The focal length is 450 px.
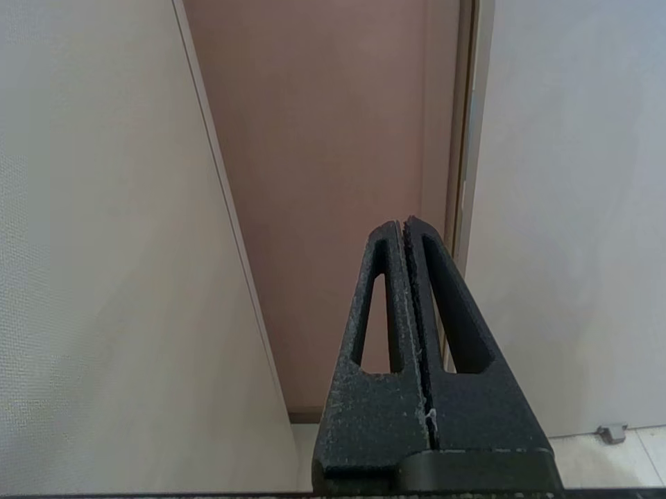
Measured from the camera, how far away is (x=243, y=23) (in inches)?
20.68

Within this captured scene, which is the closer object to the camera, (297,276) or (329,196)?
(329,196)

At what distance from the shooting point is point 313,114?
584 mm

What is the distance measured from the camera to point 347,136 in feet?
1.961

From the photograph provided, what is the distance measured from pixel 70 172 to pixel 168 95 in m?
0.155

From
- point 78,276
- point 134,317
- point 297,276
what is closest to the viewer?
point 78,276

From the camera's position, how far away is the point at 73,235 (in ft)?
0.907

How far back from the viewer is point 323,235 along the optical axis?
69.7 centimetres

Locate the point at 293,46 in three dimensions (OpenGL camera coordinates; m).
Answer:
(-0.045, 0.239, -0.536)

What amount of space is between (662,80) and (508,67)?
0.165 m

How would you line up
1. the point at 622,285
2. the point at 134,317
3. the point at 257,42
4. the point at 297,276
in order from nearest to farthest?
1. the point at 134,317
2. the point at 257,42
3. the point at 622,285
4. the point at 297,276

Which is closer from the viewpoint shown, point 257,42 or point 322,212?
point 257,42

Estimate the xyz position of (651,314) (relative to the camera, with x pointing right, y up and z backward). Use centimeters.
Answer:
(48.5, -10.0, -65.0)

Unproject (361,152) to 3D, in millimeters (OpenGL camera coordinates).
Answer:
(39, 130, -609)

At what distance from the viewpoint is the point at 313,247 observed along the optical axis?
0.712 meters

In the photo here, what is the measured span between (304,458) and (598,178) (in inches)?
28.21

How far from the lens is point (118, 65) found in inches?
12.98

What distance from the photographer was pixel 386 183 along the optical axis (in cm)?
63.1

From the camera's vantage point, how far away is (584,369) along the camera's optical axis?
0.731 m

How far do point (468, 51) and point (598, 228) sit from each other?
0.940 ft

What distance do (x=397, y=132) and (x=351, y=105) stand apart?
0.069 metres

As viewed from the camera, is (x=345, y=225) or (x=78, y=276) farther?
(x=345, y=225)

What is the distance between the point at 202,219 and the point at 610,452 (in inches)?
32.97
